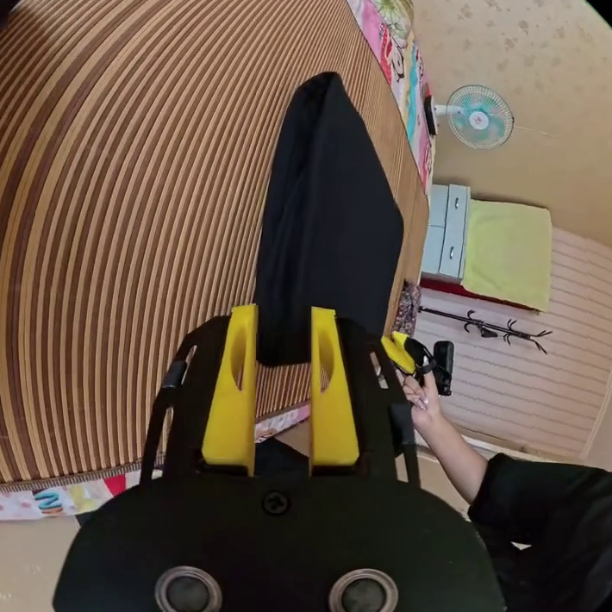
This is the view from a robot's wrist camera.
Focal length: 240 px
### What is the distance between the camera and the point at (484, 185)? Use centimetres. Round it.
194

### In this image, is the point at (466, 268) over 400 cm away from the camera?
No

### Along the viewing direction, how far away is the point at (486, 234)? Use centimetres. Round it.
211

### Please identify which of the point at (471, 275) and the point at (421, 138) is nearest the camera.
point at (421, 138)

